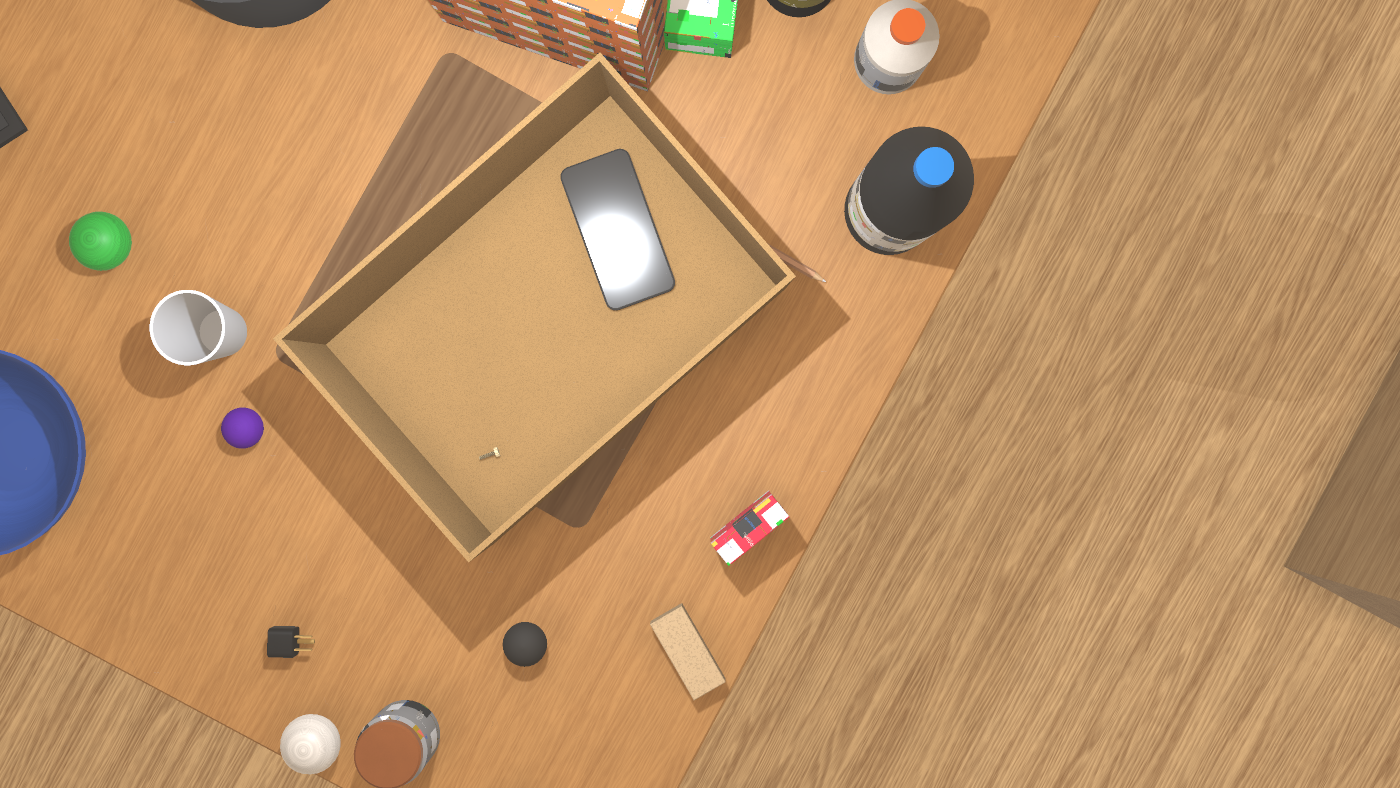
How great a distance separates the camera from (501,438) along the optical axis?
5.190 feet

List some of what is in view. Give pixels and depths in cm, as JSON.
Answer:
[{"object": "jar", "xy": [396, 744], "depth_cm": 148.6}, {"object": "cup", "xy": [195, 328], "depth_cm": 157.1}]

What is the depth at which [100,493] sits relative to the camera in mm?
1586

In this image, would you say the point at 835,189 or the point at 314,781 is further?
the point at 314,781

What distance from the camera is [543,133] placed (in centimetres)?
149.8

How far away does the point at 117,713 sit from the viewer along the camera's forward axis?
250.4 centimetres

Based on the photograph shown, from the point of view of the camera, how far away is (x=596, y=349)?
1582 mm

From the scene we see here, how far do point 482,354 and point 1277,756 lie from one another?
1559 mm

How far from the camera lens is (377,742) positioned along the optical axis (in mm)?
1487

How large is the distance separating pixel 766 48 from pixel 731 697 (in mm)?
1223

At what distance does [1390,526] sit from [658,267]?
1.216 m

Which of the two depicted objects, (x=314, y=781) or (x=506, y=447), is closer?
(x=506, y=447)

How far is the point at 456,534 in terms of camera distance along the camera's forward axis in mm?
1430

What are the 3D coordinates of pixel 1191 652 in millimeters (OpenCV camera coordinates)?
(760, 400, 2503)

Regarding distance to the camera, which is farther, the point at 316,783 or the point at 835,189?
the point at 316,783

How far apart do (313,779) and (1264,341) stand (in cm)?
161.9

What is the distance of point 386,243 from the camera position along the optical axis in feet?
4.642

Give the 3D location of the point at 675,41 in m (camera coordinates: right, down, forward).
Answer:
(-0.023, -0.335, 1.539)
